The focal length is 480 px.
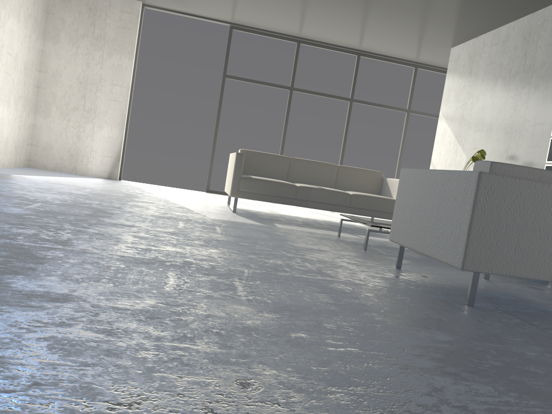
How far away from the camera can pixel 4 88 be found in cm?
541

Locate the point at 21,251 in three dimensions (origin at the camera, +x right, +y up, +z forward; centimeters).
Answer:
(-98, -17, 184)

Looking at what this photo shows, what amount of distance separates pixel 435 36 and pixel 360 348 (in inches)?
227

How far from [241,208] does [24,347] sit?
429 centimetres

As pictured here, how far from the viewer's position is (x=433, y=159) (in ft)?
21.6

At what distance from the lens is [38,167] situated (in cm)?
657

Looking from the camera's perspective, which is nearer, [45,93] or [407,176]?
[407,176]

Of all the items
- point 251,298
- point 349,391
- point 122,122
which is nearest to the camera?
point 349,391

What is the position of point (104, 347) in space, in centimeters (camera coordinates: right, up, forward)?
(-39, -32, 108)

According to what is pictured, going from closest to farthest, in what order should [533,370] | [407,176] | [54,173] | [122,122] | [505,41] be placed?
[533,370]
[407,176]
[505,41]
[54,173]
[122,122]

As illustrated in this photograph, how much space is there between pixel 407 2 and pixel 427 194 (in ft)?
11.6

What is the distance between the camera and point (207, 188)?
7.16m

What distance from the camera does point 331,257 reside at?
288 centimetres

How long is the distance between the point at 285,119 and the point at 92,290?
6.02m

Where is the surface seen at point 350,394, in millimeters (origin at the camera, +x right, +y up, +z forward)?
(162, -408, 1037)

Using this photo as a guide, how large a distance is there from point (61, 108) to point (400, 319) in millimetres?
6156

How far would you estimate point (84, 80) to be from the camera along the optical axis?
6566 millimetres

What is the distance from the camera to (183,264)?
2058 mm

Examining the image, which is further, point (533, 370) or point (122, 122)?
point (122, 122)

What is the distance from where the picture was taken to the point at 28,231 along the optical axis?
224 cm

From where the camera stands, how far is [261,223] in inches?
163

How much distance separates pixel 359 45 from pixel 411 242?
5.19 meters

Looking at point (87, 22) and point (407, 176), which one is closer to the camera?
point (407, 176)
